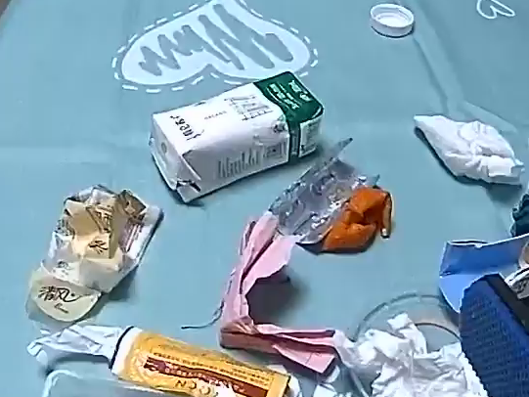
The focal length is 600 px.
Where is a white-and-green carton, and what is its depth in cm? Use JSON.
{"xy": [256, 126], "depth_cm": 37.8}
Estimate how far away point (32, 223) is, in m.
0.370
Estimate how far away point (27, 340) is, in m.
0.305
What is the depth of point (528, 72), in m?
0.486
